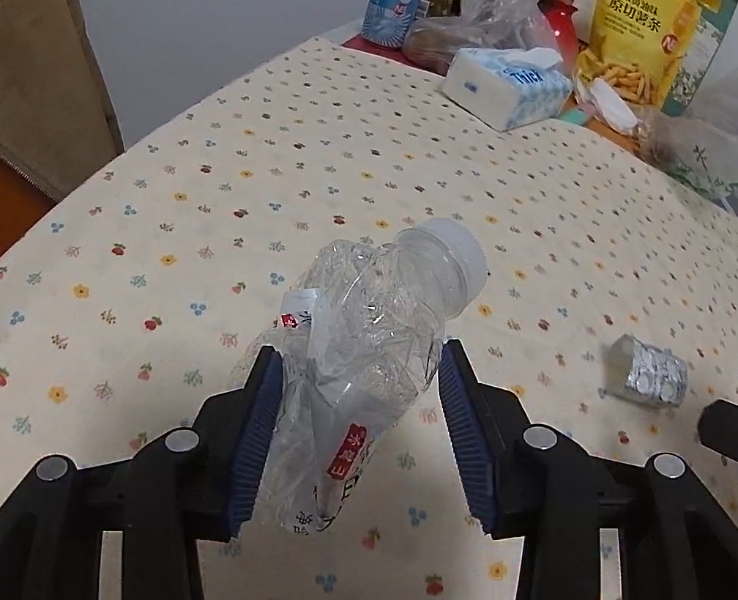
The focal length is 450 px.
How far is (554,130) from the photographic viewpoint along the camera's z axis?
449 millimetres

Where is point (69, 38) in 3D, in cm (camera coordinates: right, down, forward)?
(-26.9, -22.3, 28.3)

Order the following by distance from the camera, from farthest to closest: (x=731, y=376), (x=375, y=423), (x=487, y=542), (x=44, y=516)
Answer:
(x=731, y=376) > (x=487, y=542) > (x=375, y=423) > (x=44, y=516)

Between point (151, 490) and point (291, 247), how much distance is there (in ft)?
0.580

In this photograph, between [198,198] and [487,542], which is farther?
[198,198]

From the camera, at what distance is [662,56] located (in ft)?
1.782

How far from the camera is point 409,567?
0.139m

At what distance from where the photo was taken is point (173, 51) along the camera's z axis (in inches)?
38.64

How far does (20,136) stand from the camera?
27.3 cm

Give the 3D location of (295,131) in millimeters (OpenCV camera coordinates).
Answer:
(-54, -122, 310)

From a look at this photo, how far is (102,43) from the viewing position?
3.279 feet

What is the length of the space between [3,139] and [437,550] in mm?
413

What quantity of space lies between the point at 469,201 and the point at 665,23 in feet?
1.941

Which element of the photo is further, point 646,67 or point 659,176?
point 646,67

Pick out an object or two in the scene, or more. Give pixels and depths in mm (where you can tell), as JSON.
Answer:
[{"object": "crushed clear plastic bottle", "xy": [388, 300]}, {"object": "flowered tablecloth", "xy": [183, 227], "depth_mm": 218}, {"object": "pack", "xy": [648, 370], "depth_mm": 199}]

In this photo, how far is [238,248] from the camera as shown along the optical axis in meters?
0.218

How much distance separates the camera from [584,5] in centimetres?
62.7

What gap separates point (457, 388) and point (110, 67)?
141.9 centimetres
